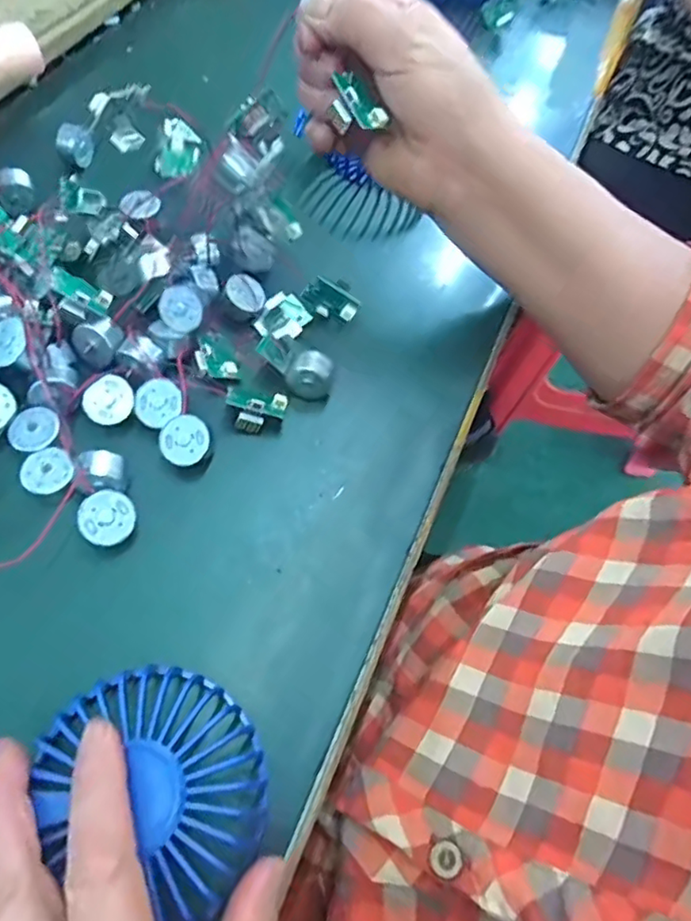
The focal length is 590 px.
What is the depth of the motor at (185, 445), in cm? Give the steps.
Edges: (184, 414), (184, 469)
Physical span: about 2.7 cm
Span in pixels = 469 - 414 = 55 px
Distance = focal length * physical span / span in pixels = 590 * 2.7 / 55 = 29.0 cm
